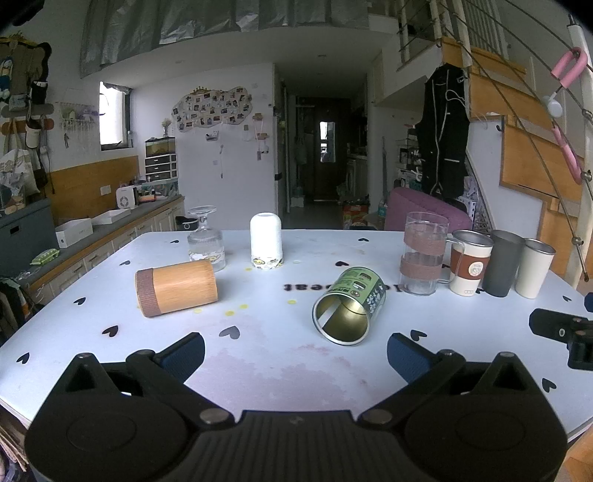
[request] Suppose the white cup seen at (266, 241) stays put and the bamboo cup seen at (176, 287) is blown away from it. Would the bamboo cup seen at (176, 287) drift to the right in the photo?
[reply] No.
[request] If the white cup seen at (266, 241) were moved slightly rightward in the frame, would it get farther from the bamboo cup seen at (176, 287) in the image?
[reply] Yes.
